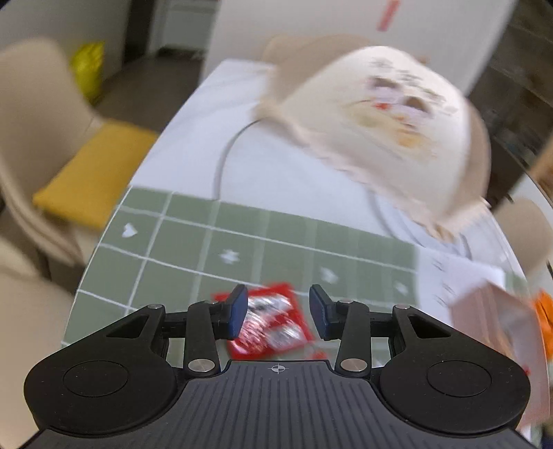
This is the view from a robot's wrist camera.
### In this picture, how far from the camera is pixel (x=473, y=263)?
~340 millimetres

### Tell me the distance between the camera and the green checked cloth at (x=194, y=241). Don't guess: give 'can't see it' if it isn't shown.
~232 millimetres

